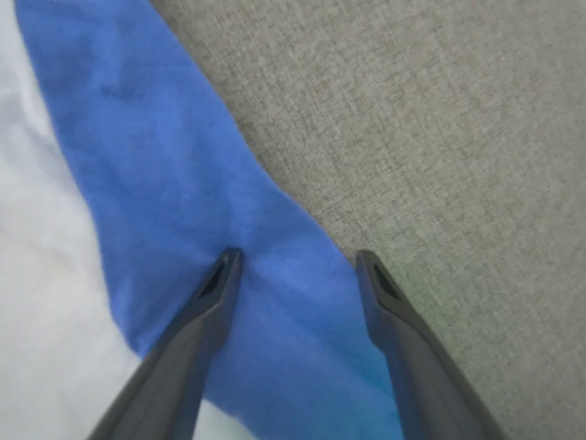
Q: How far would I have to move to get from the point at (543, 237) to the point at (500, 139) in a straight line in centimetres? Use a full sentence.
A: distance from the point at (543, 237) to the point at (500, 139) is roughly 3.7cm
Q: What's the camera's distance to the point at (362, 107) in centimetres? Use a full sentence.
A: The distance between the camera and the point at (362, 107) comes out to 9.8cm.
Q: Estimate the distance between the camera and the point at (284, 117). (in centimetres) Use a full sentence.
A: The image puts the point at (284, 117) at a depth of 9.5cm.
Q: What is the distance between the point at (284, 117) and the point at (362, 107), measured point to point in centimetres? Use a full sentence.
A: distance from the point at (284, 117) to the point at (362, 107) is roughly 2.5cm
Q: please estimate depth for the point at (543, 237)
(in centimetres) Use a full sentence.
A: The point at (543, 237) is at a depth of 9.9cm.
Q: Assess if the point at (419, 366) is at a larger distance from the camera than the point at (500, 139).
A: Nope.
Q: how far apart the point at (365, 168) and the point at (419, 366)
(in centimetres) Use a full sentence.
A: The straight-line distance between the point at (365, 168) and the point at (419, 366) is 5.9cm.
Q: Where along the depth axis is the point at (365, 168), counting from the camera in centimetres? Use a full sentence.
A: The distance from the camera to the point at (365, 168) is 9.6cm.
